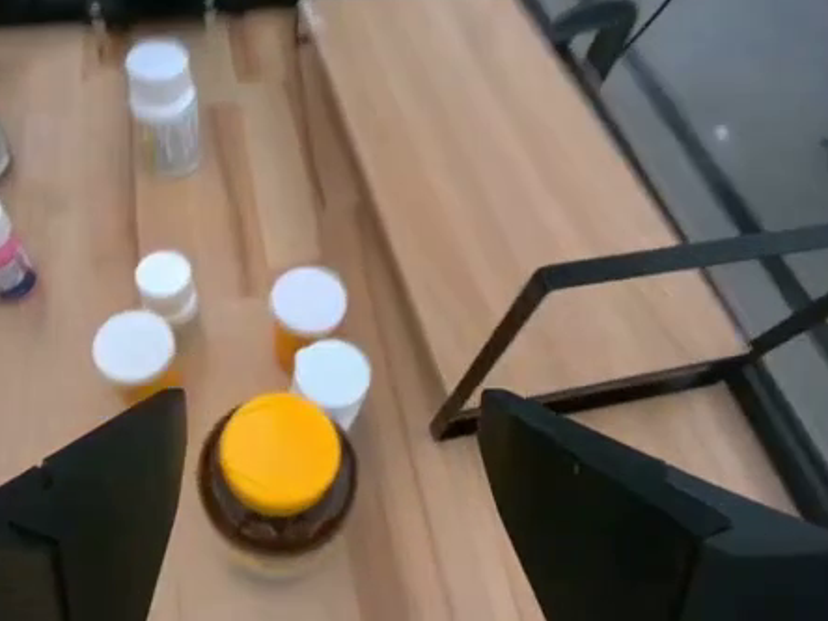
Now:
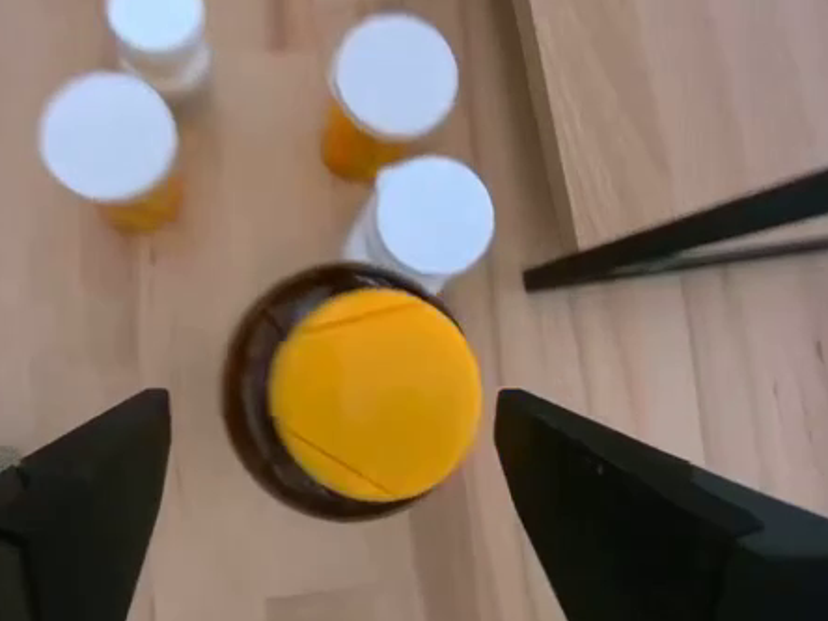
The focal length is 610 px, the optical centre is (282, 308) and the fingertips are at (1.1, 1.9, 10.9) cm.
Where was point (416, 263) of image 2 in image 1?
[322, 402]
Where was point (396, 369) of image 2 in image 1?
[289, 430]
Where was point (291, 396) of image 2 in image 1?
[231, 449]
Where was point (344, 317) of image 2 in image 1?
[259, 405]
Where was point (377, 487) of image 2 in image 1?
[282, 498]
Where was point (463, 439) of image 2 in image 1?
[331, 466]
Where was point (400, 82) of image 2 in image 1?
[310, 302]
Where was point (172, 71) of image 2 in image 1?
[174, 309]
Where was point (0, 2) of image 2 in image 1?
[70, 281]
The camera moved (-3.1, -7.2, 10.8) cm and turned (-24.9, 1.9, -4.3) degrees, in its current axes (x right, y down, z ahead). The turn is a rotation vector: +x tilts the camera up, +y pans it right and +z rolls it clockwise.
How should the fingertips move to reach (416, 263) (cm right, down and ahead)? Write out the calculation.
In image 1: (322, 402)
Lens distortion: small
Corrected for the turn = (322, 402) rotated by (24.9, -1.9, 4.3) degrees = (305, 134)
Parallax in y = 134 - 263 = -129 px
Pixels from centre = 134 - 308 = -174 px
Depth = (focal length × move down - pixels from centre × move ahead) / parallax = (610 × (-7.2) - (-174) × 10.8) / (-129) = (-4392 - (-1879.2)) / (-129) = -2512.8 / (-129) = 19.5 cm
Right of the camera = (x - centre x) × depth / focal length = (416 - 282) × 19.5 / 610 = 4.3 cm
Down from the camera = (y - centre y) × depth / focal length = (263 - 308) × 19.5 / 610 = -1.4 cm
Offset = (right, down, depth) - fingertips = (4.3, -1.4, 19.5) - (1.1, 1.9, 10.9) = (3.2, -3.3, 8.6) cm
Between the fingers? no
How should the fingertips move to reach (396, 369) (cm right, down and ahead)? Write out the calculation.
In image 1: (289, 430)
Lens distortion: small
Corrected for the turn = (289, 430) rotated by (24.9, -1.9, 4.3) degrees = (269, 160)
Parallax in y = 160 - 369 = -209 px
Pixels from centre = 160 - 308 = -148 px
Depth = (focal length × move down - pixels from centre × move ahead) / parallax = (610 × (-7.2) - (-148) × 10.8) / (-209) = (-4392 - (-1598.4)) / (-209) = -2793.6 / (-209) = 13.4 cm
Right of the camera = (x - centre x) × depth / focal length = (396 - 282) × 13.4 / 610 = 2.5 cm
Down from the camera = (y - centre y) × depth / focal length = (369 - 308) × 13.4 / 610 = 1.3 cm
Offset = (right, down, depth) - fingertips = (2.5, 1.3, 13.4) - (1.1, 1.9, 10.9) = (1.4, -0.6, 2.5) cm
Between the fingers? no
